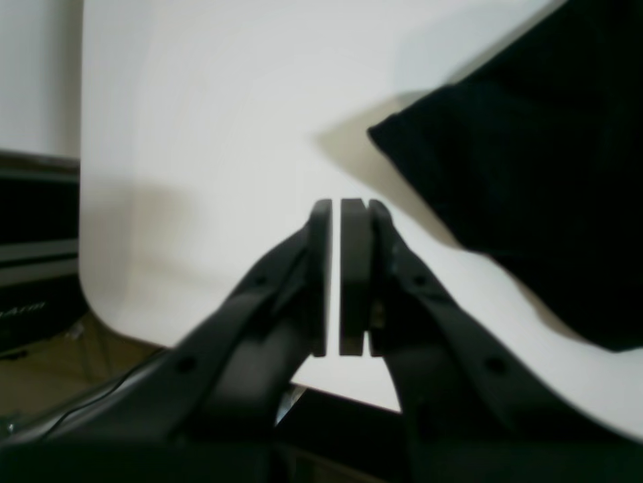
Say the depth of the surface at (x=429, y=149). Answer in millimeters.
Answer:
188
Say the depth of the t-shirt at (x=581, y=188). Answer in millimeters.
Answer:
171
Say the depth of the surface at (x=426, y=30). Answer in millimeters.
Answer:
195
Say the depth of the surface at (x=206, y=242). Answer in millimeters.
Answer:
264
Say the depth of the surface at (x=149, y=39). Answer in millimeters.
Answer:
272
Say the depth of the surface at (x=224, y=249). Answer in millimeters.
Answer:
258
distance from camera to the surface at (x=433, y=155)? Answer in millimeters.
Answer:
188
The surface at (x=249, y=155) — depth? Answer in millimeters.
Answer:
245
